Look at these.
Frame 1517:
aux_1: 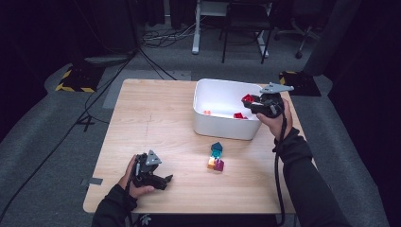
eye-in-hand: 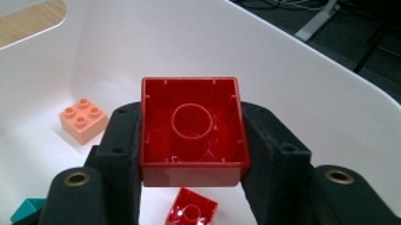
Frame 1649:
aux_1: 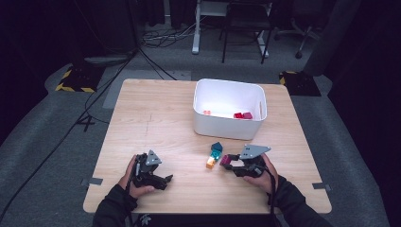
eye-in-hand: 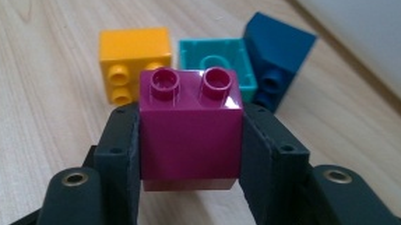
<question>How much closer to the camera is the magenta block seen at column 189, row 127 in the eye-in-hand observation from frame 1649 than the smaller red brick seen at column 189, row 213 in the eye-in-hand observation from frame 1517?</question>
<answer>0.15 meters</answer>
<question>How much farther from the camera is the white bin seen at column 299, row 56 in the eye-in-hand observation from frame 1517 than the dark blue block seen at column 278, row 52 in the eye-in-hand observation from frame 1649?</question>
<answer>0.04 meters</answer>
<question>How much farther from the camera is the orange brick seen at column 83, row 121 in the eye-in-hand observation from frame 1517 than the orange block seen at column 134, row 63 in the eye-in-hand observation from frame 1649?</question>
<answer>0.14 meters</answer>
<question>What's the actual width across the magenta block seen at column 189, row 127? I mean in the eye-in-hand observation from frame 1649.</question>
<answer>0.03 meters</answer>
